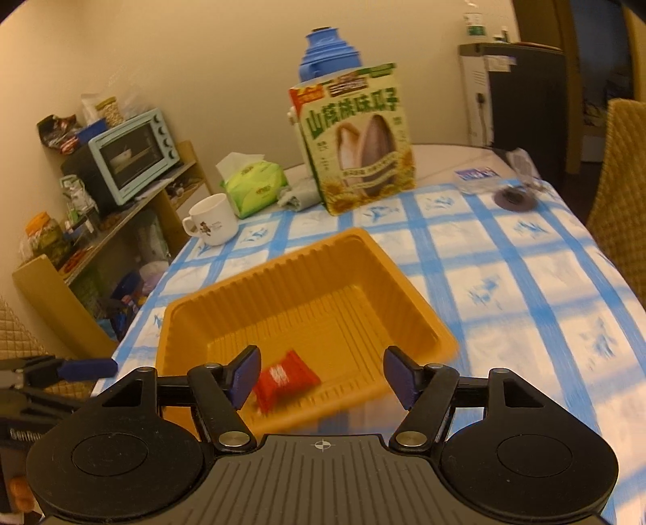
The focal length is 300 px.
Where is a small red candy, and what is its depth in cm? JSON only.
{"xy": [288, 378], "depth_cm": 27.8}
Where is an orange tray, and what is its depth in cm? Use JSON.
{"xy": [335, 299], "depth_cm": 37.6}
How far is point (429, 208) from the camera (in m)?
0.491
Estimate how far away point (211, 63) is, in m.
0.961
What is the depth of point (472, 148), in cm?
66.6
